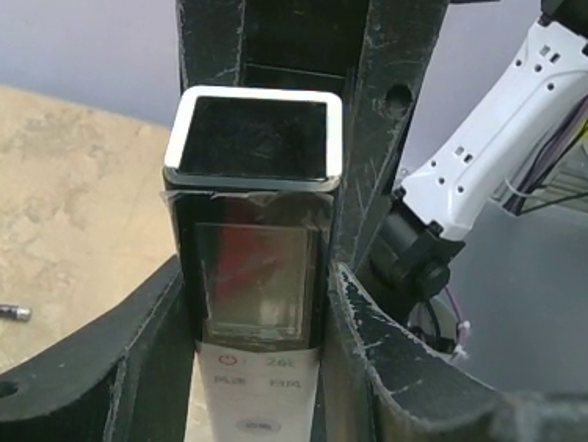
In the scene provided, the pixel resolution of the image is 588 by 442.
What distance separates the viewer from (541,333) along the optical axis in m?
0.710

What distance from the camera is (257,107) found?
0.108m

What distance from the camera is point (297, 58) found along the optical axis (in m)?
0.178

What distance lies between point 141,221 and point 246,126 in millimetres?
560

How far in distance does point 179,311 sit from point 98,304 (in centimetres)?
46.2

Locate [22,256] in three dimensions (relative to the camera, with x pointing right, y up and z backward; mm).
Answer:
(-249, -32, -563)

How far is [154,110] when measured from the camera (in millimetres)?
805

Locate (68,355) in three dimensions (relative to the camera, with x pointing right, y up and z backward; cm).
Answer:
(-3.2, -1.9, -8.8)

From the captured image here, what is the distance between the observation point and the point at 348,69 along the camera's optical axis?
180 mm

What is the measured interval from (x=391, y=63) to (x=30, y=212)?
516 millimetres

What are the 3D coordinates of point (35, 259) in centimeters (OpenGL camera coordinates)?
(-23.9, -3.5, -56.6)

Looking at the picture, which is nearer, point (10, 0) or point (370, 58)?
point (370, 58)

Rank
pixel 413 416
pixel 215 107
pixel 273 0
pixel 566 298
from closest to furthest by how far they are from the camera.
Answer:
pixel 413 416
pixel 215 107
pixel 273 0
pixel 566 298

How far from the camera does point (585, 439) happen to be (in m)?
0.033

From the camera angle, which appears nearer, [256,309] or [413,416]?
[413,416]

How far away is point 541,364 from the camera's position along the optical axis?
673 mm

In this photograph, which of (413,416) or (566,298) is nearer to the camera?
(413,416)

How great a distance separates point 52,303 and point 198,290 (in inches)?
18.29

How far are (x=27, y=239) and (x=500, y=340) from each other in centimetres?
50.3

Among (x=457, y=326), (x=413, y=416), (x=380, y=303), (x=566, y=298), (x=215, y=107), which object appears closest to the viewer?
(x=413, y=416)

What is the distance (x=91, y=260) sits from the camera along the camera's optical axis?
58.7 centimetres

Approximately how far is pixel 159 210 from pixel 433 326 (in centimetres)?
31.5

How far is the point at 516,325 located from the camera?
2.320 feet
